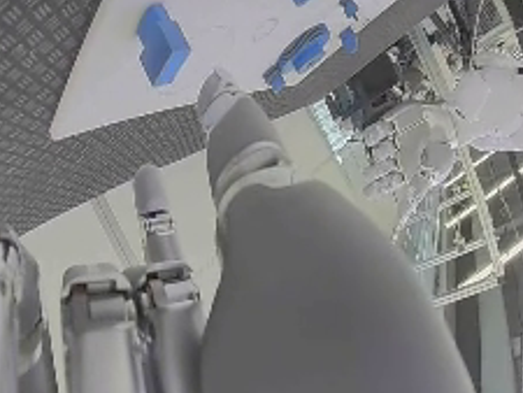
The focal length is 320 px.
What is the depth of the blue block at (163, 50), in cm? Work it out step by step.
Physical size ≈ 2.8 cm
Edge pixels: (147, 12), (174, 77)
Size in the image = √((174 - 147)² + (77 - 12)²) = 70 px
Distance = focal length · physical size / size in the image = 320 · 2.8 / 70 = 12.8 cm
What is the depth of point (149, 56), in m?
0.130
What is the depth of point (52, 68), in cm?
12.9
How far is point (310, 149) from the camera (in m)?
1.572
